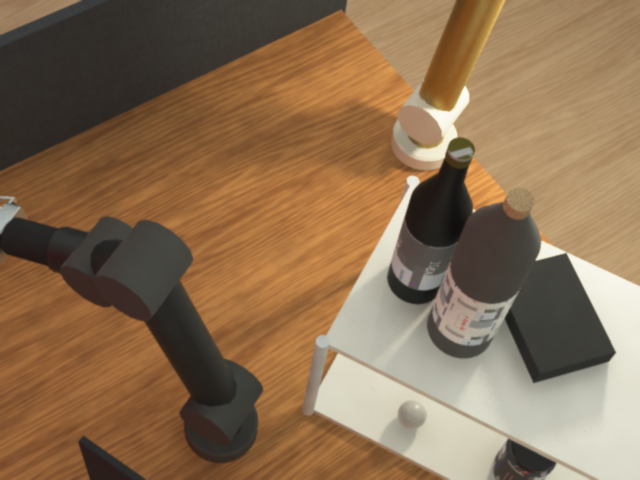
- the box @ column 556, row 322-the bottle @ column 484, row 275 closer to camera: the bottle
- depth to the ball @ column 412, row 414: 5 ft
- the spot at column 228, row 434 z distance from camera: 5 ft
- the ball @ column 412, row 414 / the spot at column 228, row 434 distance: 1 ft
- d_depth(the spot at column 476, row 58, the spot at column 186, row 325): 1 ft
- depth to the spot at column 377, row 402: 5 ft
